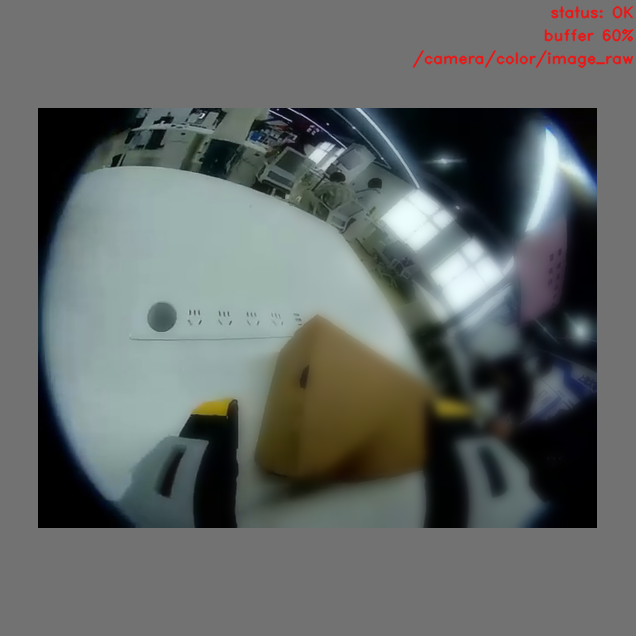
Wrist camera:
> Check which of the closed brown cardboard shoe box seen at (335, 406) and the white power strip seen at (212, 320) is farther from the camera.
white power strip
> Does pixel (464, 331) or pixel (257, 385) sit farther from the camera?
pixel (464, 331)
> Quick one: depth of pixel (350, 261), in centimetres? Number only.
67.9
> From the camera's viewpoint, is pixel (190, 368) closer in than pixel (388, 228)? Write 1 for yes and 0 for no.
1
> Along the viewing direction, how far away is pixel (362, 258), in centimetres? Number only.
379.3
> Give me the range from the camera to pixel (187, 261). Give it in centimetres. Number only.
20.8
